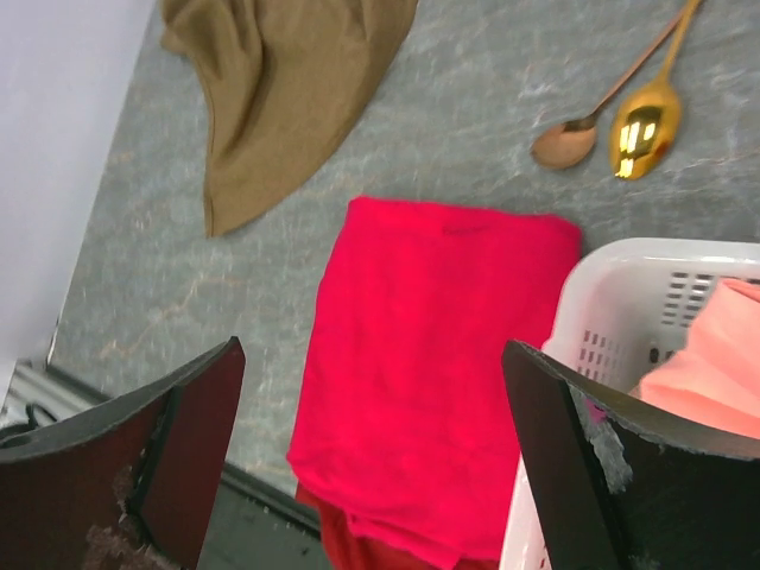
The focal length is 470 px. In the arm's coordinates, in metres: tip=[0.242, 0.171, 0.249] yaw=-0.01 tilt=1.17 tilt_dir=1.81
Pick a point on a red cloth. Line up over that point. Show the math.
Red cloth: pixel (352, 552)
Going straight down, the gripper lands at: (528, 376)
Offset right in the image ≈ -0.144 m
Offset up in the image ≈ -0.135 m
Image right, in the arm's axes = (cos(yaw), sin(yaw)) = (cos(-0.01), sin(-0.01)) = (1.000, -0.010)
Image up, in the arm's axes = (-sin(yaw), cos(yaw)) = (0.010, 1.000)
Move = offset right × image right + offset up × image up = -0.144 × (1.000, -0.010) + (-0.135) × (0.010, 1.000) = (-0.145, -0.134) m
Target = tip + move = (0.242, 0.171) + (-0.145, -0.134) = (0.097, 0.037) m
Distance to move = √((-0.145)² + (-0.134)²) = 0.197 m
Lined up before moving (within 0.02 m)? 0.197 ≥ 0.02, so no
